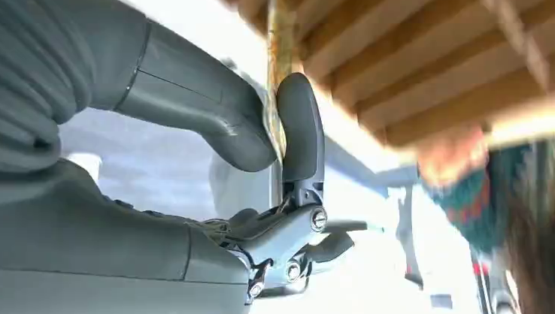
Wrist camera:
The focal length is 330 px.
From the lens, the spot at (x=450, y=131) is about 195 millimetres away.
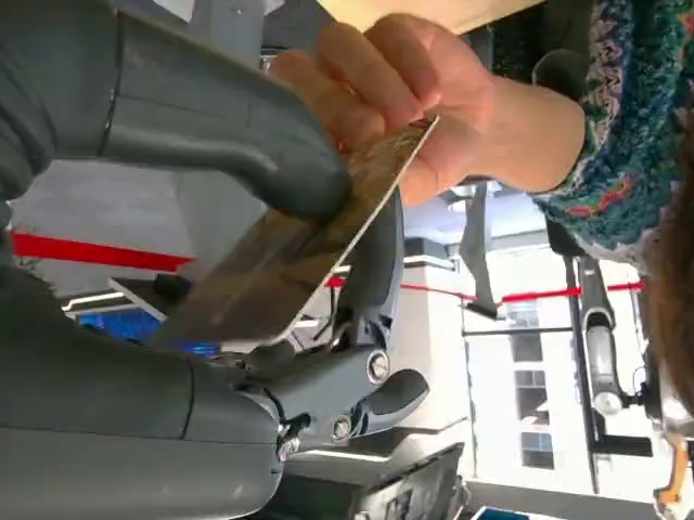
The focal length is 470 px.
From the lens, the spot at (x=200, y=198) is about 1259 millimetres away.
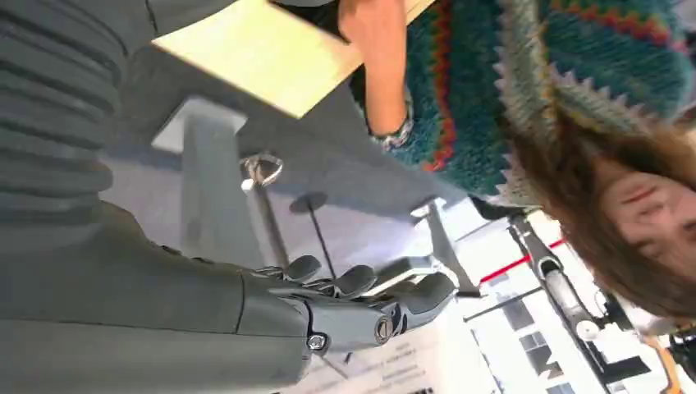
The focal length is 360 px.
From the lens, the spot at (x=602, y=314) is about 1576 millimetres away.
